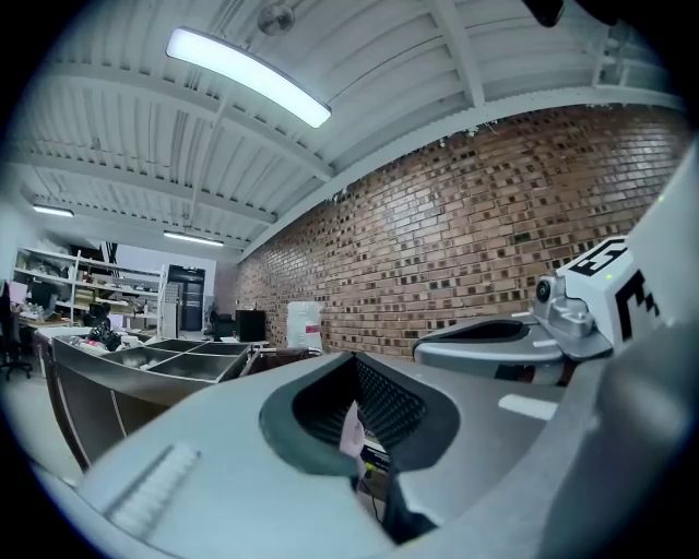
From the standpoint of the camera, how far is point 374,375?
0.275ft

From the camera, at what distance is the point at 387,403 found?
7.1 cm

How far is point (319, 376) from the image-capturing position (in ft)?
0.24

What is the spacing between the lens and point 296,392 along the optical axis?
0.192 ft
